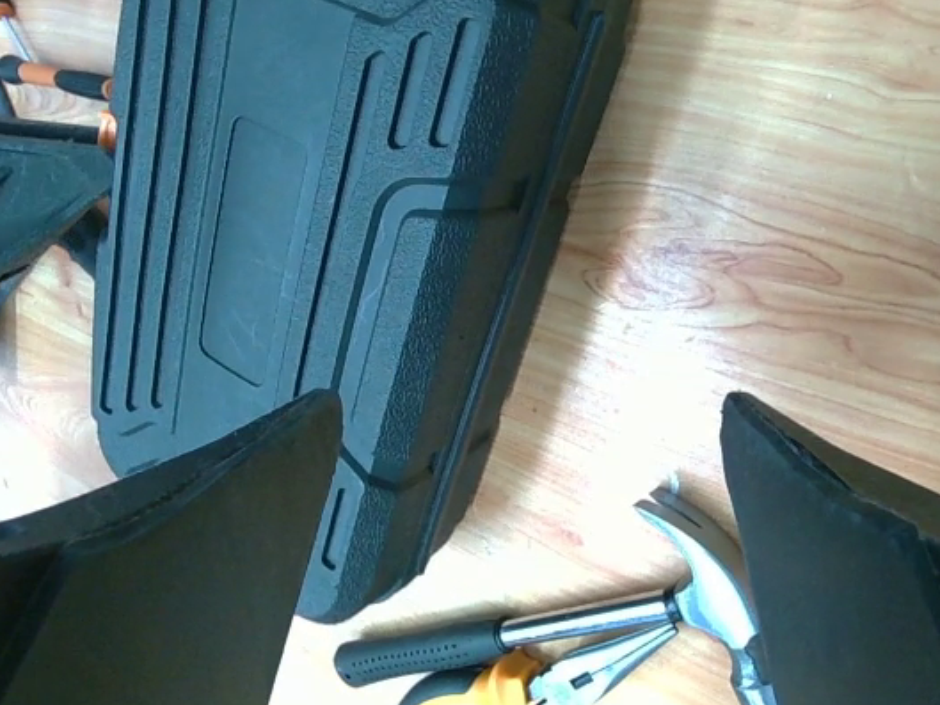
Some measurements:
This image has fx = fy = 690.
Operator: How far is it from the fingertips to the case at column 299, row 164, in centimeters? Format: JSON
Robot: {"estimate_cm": 10.9}
